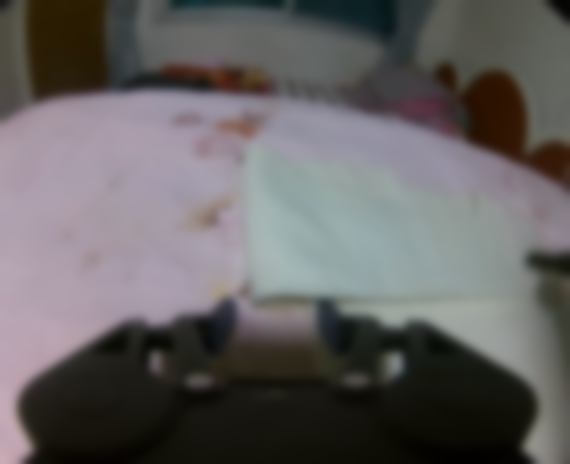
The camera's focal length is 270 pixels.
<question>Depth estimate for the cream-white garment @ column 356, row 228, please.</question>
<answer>It's about 20 centimeters away.</answer>
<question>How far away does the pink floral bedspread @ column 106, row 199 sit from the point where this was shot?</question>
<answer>Estimated at 18 centimeters.</answer>
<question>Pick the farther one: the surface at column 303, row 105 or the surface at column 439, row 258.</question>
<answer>The more distant is the surface at column 303, row 105.</answer>
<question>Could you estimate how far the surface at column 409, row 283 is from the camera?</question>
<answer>I'd say 17 centimeters.</answer>
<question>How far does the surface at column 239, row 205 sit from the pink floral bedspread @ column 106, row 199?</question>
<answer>Around 11 centimeters.</answer>
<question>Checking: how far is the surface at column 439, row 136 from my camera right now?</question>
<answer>That's 43 centimeters.</answer>
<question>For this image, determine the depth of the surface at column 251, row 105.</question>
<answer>That's 35 centimeters.</answer>
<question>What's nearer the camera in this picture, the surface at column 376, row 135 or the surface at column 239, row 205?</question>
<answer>The surface at column 239, row 205 is closer to the camera.</answer>
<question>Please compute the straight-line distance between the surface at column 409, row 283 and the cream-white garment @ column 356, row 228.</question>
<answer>Just about 6 centimeters.</answer>
